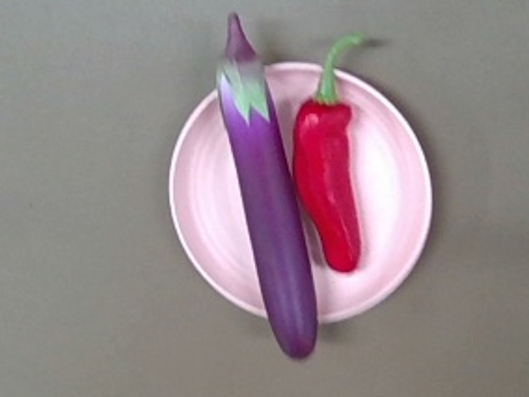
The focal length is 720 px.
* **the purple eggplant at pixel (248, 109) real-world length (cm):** 24.8
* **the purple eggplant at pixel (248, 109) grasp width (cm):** 3.7
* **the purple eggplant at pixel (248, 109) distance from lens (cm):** 48.7
